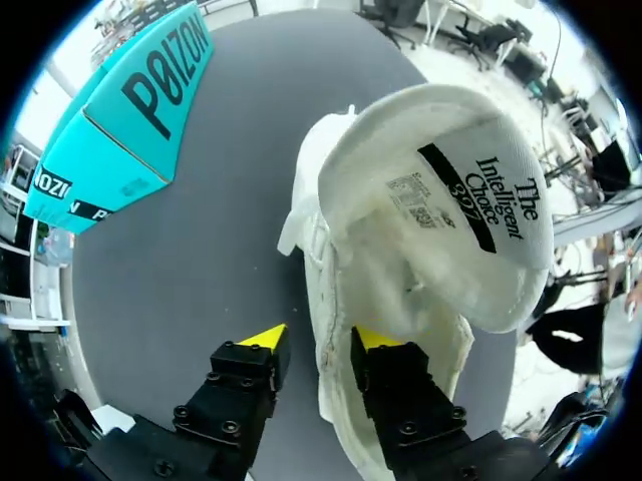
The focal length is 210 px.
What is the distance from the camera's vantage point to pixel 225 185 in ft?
0.65

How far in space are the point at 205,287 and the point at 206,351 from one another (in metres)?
0.07

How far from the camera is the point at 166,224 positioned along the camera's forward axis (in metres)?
0.19

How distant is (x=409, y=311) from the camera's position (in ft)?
0.46

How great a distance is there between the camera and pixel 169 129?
181mm

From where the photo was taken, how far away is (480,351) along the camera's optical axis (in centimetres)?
16.6

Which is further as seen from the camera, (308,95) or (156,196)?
(308,95)

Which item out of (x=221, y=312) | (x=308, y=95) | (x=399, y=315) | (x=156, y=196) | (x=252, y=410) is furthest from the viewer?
(x=308, y=95)

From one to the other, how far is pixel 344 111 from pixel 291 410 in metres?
0.33

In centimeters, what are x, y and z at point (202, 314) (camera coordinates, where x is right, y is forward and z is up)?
(-11.7, 17.4, -6.6)

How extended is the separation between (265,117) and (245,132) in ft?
0.10

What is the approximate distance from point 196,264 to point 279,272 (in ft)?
0.29

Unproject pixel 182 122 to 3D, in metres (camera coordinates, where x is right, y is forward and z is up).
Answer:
(-0.195, 0.208, 0.172)

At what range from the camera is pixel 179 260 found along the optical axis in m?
0.18

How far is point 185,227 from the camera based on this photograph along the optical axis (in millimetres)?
190

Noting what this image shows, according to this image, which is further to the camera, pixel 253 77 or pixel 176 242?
pixel 253 77

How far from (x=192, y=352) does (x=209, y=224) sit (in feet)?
0.44

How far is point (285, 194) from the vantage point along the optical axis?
195 millimetres

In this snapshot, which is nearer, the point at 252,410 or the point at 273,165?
the point at 252,410

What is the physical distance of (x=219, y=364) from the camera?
7.5cm

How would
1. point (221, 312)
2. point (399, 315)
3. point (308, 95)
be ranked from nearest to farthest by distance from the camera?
1. point (399, 315)
2. point (221, 312)
3. point (308, 95)

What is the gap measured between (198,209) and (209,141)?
92mm

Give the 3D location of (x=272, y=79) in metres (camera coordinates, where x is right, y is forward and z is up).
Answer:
(-0.073, 0.230, 0.242)
